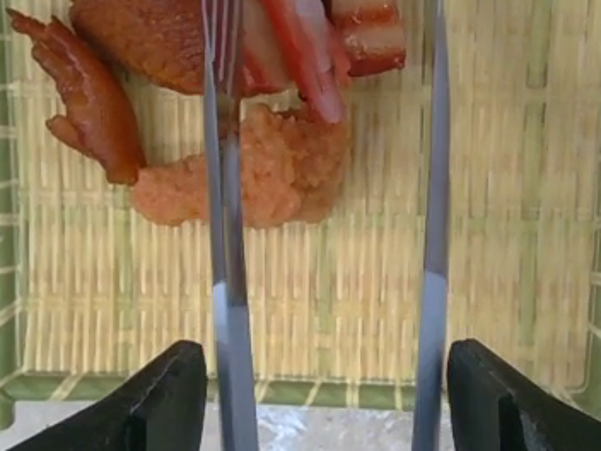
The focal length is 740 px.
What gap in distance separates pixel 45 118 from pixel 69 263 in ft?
0.162

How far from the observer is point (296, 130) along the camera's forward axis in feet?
0.713

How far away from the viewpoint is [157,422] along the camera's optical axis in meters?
0.112

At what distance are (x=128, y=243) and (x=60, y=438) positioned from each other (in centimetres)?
16.4

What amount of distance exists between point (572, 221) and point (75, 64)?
0.542 ft

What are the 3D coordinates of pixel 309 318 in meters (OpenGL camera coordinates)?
(0.003, -0.032, -0.255)

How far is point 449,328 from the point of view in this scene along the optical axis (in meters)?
0.247

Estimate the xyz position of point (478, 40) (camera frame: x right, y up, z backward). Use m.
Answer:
(0.057, 0.059, -0.235)

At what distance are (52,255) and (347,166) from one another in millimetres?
105

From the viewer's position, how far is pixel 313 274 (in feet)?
0.831

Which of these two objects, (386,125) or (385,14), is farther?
(386,125)

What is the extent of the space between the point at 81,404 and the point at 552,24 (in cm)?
21.0

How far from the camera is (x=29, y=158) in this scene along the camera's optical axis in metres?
0.254

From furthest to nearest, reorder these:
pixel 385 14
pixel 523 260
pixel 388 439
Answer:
pixel 388 439 > pixel 523 260 > pixel 385 14

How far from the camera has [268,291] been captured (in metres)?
0.255

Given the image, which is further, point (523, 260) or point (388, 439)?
point (388, 439)

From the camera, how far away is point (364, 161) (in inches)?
9.70

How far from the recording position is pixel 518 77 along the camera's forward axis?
0.772ft

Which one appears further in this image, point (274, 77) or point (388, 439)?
point (388, 439)

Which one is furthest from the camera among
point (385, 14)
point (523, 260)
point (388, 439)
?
point (388, 439)

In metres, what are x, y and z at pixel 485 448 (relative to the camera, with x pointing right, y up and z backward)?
(0.030, -0.037, -0.119)

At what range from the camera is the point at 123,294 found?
10.19 inches

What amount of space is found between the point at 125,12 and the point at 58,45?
2.4 centimetres
